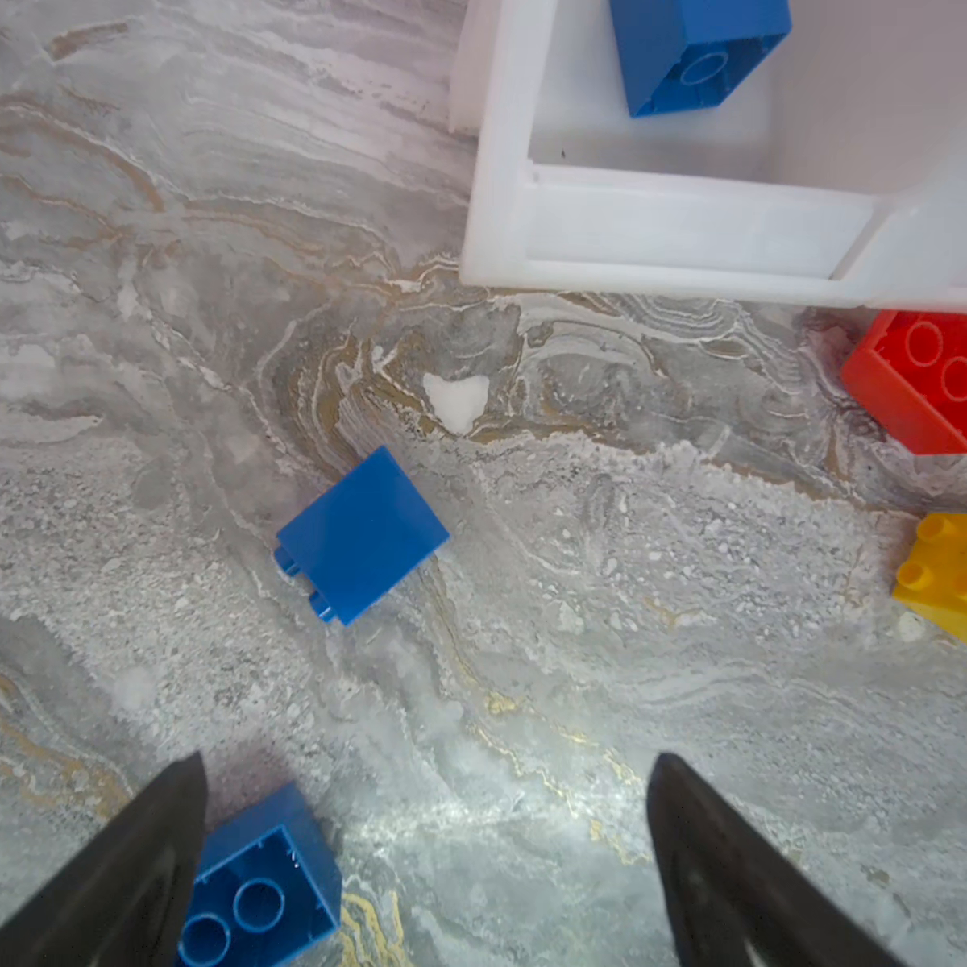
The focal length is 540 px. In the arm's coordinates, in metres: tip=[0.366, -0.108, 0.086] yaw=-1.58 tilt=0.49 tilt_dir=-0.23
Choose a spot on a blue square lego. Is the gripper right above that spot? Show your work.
Blue square lego: pixel (360, 538)
Going straight down, the gripper lands at: (391, 652)
Gap right in the picture ≈ -0.009 m
Gap up in the picture ≈ 0.035 m
Picture right, in the arm's axes = (cos(yaw), sin(yaw)) = (cos(-1.58), sin(-1.58)) = (-0.009, -1.000)
Picture up, in the arm's axes = (-sin(yaw), cos(yaw)) = (1.000, -0.009)
Move = gap right · picture right + gap up · picture up = -0.009 · (-0.009, -1.000) + 0.035 · (1.000, -0.009) = (0.035, 0.009) m
New position = tip + move = (0.366, -0.108) + (0.035, 0.009) = (0.401, -0.099) m
Distance to move = √(0.035² + 0.009²) = 0.036 m
Lined up (within 0.02 m)? 0.036 ≥ 0.02, so no
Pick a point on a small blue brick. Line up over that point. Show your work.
Small blue brick: pixel (263, 908)
Going straight down, the gripper lands at: (391, 652)
Gap right in the picture ≈ -0.035 m
Gap up in the picture ≈ -0.058 m
Picture right, in the arm's axes = (cos(yaw), sin(yaw)) = (cos(-1.58), sin(-1.58)) = (-0.009, -1.000)
Picture up, in the arm's axes = (-sin(yaw), cos(yaw)) = (1.000, -0.009)
Move = gap right · picture right + gap up · picture up = -0.035 · (-0.009, -1.000) + (-0.058) · (1.000, -0.009) = (-0.058, 0.036) m
New position = tip + move = (0.366, -0.108) + (-0.058, 0.036) = (0.308, -0.072) m
Distance to move = √((-0.058)² + 0.036²) = 0.068 m
Lined up already (within 0.02 m)? 0.068 ≥ 0.02, so no
